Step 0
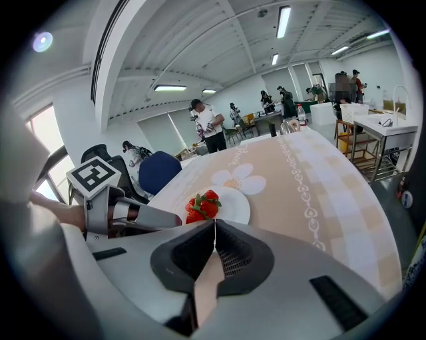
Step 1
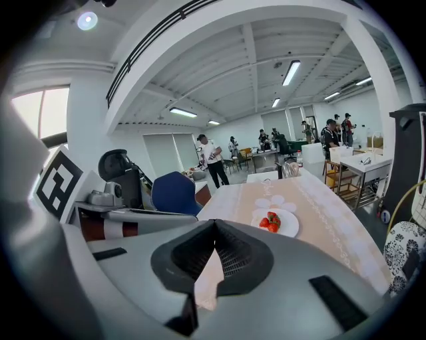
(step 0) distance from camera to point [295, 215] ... 4.5 inches
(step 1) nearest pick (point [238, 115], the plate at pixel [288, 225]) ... the plate at pixel [288, 225]
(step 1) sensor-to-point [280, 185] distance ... 19.0 inches
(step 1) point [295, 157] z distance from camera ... 132.3 inches
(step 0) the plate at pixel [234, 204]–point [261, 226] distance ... 2.6 inches
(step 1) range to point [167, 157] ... 157.0 inches
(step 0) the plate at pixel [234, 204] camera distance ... 7.3 inches
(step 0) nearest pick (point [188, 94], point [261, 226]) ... point [261, 226]
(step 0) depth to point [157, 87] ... 72.5 inches
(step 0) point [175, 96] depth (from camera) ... 130.9 inches
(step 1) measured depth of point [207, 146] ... 88.4 inches
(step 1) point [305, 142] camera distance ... 135.6 inches
